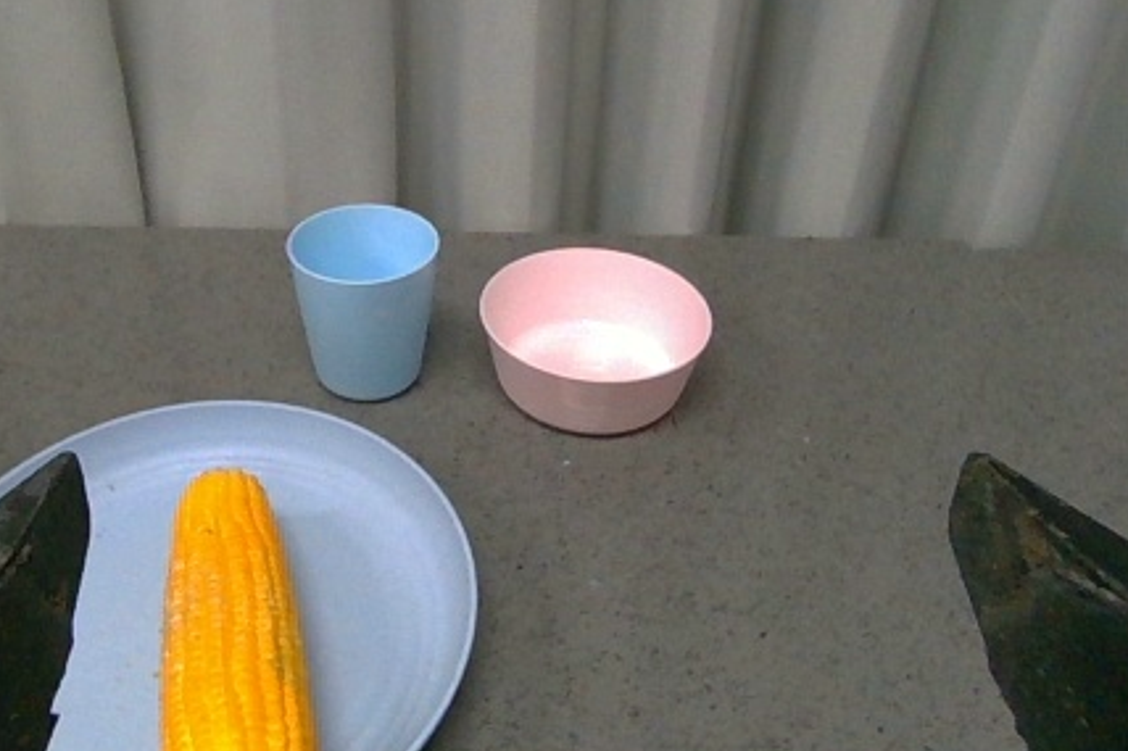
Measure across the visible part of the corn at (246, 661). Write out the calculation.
Real span ≈ 5.0 cm
Opposite edges: (162, 661), (307, 661)
Apparent span = 307 − 162 = 145 px
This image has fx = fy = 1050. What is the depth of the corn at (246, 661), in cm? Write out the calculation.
Distance = focal length × real span ÷ apparent span = 1050 × 5.0 ÷ 145 = 36.2 cm
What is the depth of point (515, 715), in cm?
39.4
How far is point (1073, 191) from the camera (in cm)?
69.6
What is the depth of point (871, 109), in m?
0.67
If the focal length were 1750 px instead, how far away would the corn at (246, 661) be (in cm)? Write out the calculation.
Distance = focal length × real span ÷ apparent span = 1750 × 5.0 ÷ 145 = 60.3 cm
